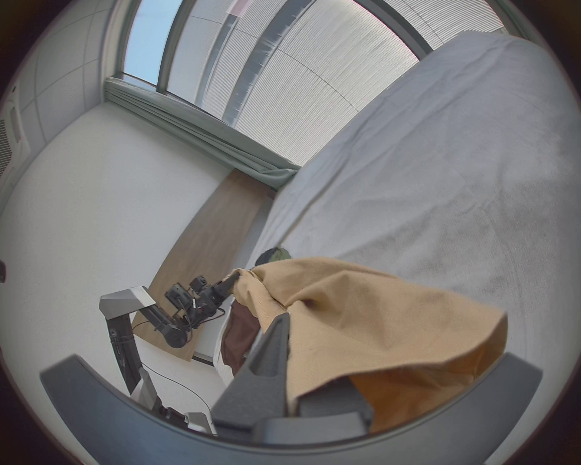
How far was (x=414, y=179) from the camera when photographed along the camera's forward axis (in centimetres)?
25.3

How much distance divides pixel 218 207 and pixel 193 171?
17.63 inches

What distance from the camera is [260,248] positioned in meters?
0.919

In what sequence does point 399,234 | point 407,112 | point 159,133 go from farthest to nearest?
point 159,133 > point 407,112 > point 399,234

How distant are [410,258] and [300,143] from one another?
121.4 cm

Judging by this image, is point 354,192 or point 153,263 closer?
point 354,192

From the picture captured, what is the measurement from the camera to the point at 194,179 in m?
1.153

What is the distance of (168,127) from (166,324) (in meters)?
1.611

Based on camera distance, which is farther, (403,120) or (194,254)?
(194,254)

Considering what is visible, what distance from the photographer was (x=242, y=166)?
1.243 metres

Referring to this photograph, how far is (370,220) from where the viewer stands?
31.7cm

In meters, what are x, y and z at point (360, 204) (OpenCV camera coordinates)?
(0.178, -0.071, 0.373)

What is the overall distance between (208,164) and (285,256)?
1.261 meters

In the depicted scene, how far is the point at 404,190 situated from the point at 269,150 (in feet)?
3.769

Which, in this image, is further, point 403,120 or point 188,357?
point 188,357

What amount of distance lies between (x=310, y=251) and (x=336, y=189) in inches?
9.37

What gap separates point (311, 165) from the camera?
997 mm

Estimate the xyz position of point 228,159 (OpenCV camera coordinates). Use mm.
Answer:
(-530, -616, 1214)

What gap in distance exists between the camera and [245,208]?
1.252 meters

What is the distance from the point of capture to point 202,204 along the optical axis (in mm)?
1107

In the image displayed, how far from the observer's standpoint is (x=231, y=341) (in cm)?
47.3

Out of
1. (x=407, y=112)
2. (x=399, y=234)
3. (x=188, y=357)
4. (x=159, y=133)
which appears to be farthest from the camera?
(x=159, y=133)

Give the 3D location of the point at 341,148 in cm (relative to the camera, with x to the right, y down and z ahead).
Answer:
(25.3, -41.5, 70.2)
